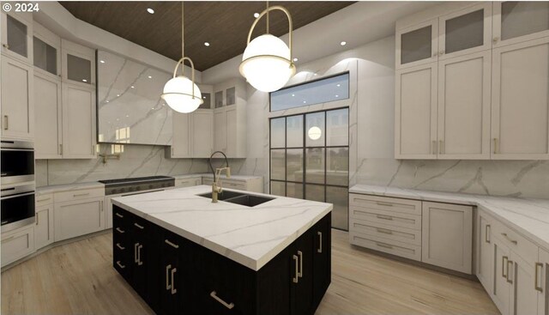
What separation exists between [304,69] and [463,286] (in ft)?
11.9

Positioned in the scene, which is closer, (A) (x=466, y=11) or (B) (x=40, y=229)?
(A) (x=466, y=11)

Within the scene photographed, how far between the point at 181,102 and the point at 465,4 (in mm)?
3139

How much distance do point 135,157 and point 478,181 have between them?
5.50 meters

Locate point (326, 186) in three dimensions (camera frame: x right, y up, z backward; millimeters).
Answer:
(932, -524, -3604)

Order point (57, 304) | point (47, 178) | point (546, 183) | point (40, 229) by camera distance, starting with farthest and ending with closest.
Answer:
point (47, 178) → point (40, 229) → point (546, 183) → point (57, 304)

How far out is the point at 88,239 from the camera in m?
3.03

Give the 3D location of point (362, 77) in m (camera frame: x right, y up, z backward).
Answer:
(1.38, 1.25, -3.14)

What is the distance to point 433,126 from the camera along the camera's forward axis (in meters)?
2.36

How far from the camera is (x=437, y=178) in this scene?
8.50 feet

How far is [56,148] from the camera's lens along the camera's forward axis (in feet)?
9.40

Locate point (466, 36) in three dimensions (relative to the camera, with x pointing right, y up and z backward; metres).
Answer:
(2.09, 1.32, -2.19)

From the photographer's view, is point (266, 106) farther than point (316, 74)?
Yes

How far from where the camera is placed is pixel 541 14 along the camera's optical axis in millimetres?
1867

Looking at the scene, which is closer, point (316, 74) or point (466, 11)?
point (466, 11)

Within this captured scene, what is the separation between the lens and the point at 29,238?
2367 millimetres

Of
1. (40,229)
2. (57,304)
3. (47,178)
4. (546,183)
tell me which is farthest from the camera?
(47,178)

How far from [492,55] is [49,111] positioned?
17.8 ft

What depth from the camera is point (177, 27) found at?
313 cm

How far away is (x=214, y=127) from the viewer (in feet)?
16.1

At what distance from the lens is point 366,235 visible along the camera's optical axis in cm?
259

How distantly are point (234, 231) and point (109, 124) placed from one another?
3546mm

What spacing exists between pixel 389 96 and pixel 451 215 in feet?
5.61
